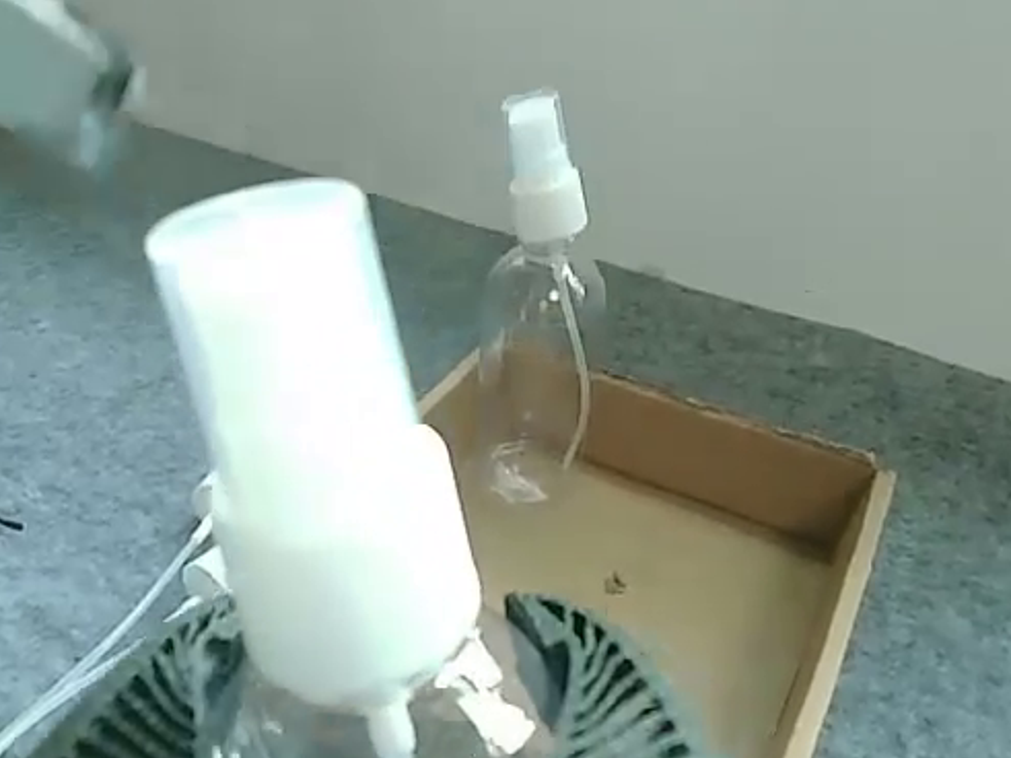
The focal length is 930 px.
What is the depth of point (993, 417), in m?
0.40
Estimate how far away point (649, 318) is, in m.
0.46
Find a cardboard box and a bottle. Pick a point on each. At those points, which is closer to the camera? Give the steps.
Cardboard box: pixel (719, 532), depth ≈ 34.1 cm
Bottle: pixel (544, 295), depth ≈ 30.3 cm
Compare the depths: 30.3 < 34.1
Closer to the camera: bottle
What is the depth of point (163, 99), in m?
0.63
